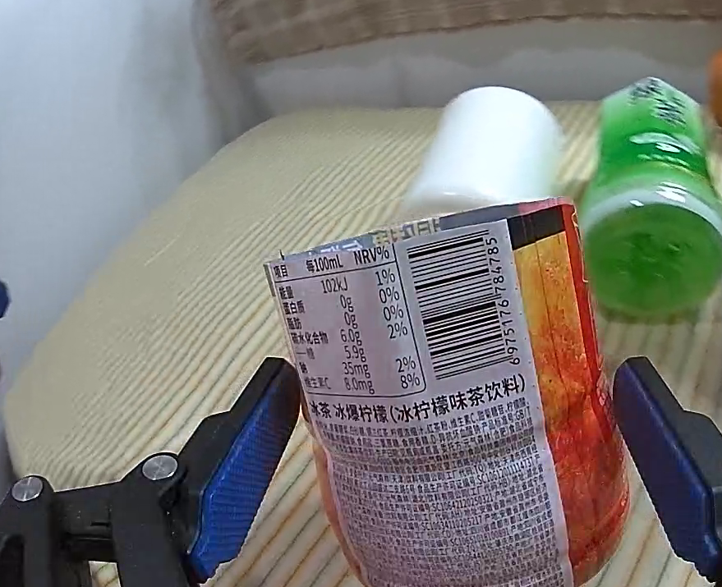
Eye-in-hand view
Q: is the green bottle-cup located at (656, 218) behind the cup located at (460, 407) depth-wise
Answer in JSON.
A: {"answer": true}
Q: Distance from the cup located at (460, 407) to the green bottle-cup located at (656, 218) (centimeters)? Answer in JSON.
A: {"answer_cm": 12.2}
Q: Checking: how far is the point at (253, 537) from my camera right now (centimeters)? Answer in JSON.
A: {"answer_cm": 19.5}
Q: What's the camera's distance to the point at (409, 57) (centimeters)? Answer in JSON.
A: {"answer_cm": 43.2}
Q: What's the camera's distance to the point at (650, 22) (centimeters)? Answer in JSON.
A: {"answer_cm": 27.5}
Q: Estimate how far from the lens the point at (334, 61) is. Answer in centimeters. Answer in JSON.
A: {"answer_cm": 48.7}
